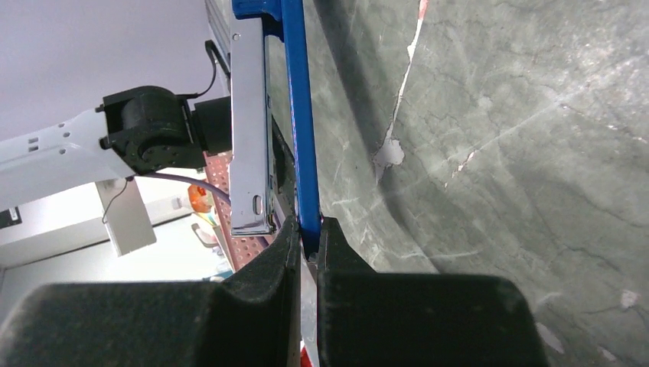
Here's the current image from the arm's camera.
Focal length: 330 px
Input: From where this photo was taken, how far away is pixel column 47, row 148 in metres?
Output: 0.318 m
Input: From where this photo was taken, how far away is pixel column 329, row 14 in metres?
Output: 0.153 m
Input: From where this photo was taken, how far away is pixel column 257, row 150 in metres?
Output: 0.143 m
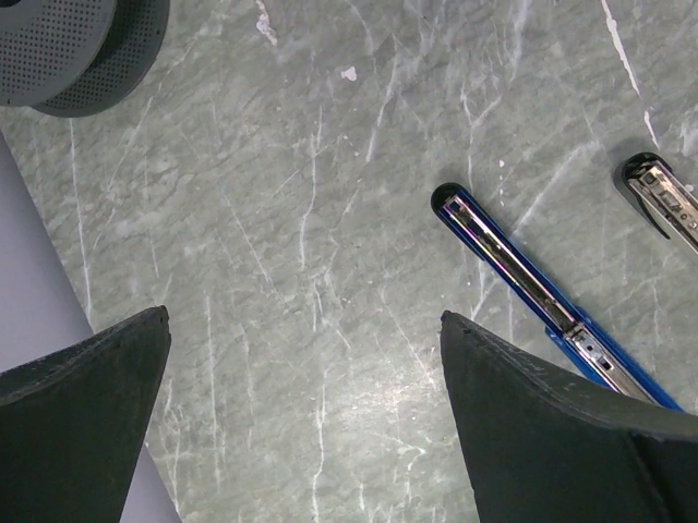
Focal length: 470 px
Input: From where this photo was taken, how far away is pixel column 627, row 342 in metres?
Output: 0.370 m
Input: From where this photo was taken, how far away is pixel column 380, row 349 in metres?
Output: 0.403 m
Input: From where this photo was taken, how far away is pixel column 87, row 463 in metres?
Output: 0.095 m
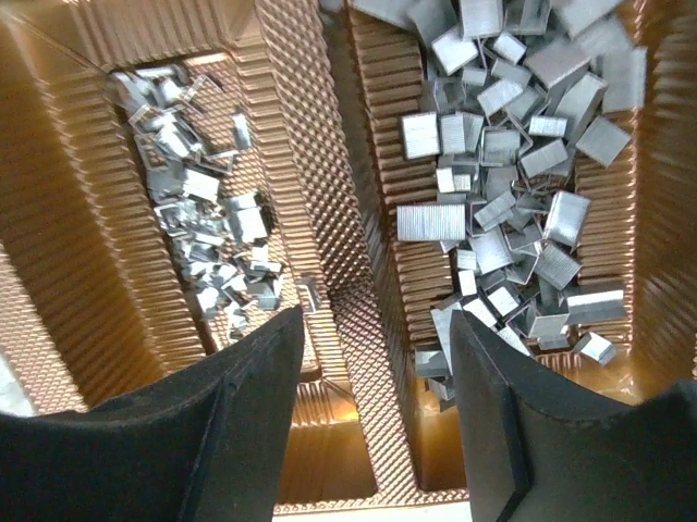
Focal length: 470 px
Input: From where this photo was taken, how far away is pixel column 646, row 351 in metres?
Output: 0.176 m
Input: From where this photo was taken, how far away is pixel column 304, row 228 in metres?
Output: 0.181 m
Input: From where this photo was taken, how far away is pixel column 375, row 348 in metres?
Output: 0.154 m
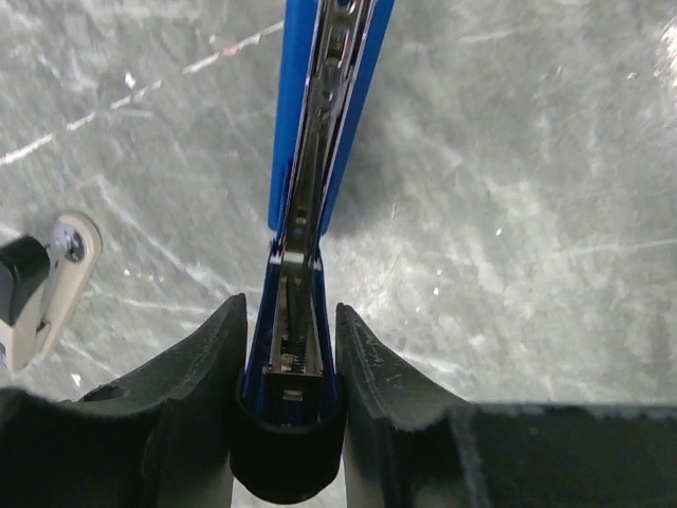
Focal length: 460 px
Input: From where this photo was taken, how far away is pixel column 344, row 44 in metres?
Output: 0.129 m
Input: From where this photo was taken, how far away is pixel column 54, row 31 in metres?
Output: 0.260 m
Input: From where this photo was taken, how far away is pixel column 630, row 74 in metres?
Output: 0.185 m
